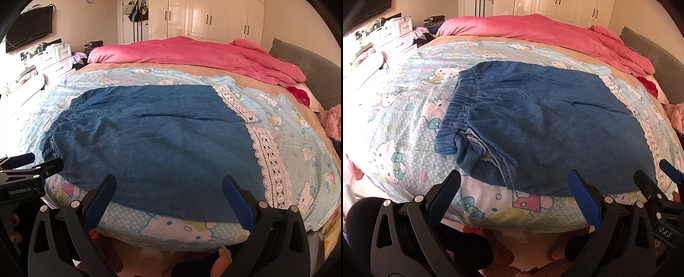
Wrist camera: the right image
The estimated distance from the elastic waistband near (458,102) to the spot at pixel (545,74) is 231 mm.
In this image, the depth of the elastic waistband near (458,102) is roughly 190 mm.
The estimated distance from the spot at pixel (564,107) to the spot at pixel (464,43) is 541 mm.
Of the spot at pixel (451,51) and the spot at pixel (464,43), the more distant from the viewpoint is the spot at pixel (464,43).
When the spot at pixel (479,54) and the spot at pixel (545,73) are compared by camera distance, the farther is the spot at pixel (479,54).
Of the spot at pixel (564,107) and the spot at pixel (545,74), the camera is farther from the spot at pixel (545,74).
